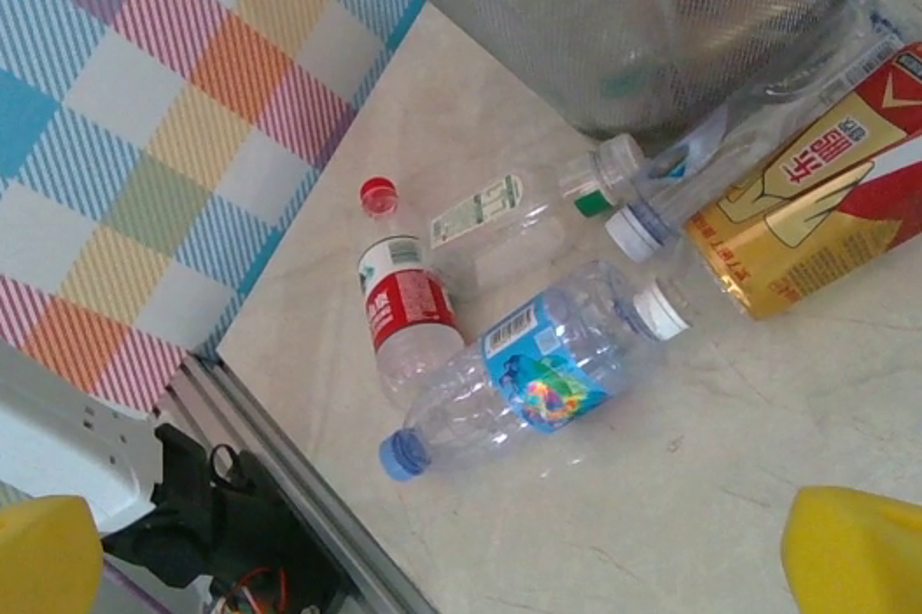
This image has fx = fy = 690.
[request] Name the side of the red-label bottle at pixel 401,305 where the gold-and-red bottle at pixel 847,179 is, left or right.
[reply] Right.
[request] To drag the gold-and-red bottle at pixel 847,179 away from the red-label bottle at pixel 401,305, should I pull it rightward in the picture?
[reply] Yes.
